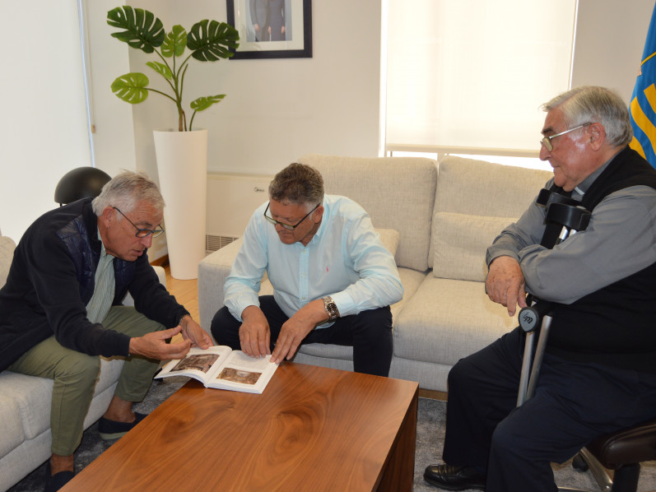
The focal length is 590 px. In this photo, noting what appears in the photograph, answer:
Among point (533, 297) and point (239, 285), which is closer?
point (533, 297)

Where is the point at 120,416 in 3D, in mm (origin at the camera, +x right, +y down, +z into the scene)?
(-793, 653, 2229)

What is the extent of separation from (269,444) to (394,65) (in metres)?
3.02

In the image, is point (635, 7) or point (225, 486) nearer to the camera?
point (225, 486)

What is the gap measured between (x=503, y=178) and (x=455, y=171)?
225mm

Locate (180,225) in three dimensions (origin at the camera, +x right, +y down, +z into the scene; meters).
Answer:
(-0.98, -0.14, 3.88)

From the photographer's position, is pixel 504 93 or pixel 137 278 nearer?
pixel 137 278

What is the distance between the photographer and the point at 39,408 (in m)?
1.82

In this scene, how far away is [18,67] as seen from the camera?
344cm

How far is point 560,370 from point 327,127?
9.22ft

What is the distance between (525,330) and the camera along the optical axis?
4.98 ft

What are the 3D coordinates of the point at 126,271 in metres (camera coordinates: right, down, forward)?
(-0.75, 0.09, 2.16)

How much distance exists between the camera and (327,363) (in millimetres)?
2410

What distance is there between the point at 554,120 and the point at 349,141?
2.52m

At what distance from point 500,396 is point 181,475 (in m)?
1.01

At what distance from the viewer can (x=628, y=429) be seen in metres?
1.55

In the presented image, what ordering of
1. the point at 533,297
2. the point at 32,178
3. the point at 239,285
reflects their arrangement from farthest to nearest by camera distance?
the point at 32,178 > the point at 239,285 > the point at 533,297

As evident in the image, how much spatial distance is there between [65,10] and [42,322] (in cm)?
264

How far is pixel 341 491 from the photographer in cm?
131

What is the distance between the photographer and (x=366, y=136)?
158 inches

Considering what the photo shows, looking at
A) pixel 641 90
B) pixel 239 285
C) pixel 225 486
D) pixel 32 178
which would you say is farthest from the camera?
pixel 32 178

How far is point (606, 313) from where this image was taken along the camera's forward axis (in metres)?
1.56

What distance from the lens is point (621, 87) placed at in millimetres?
3449
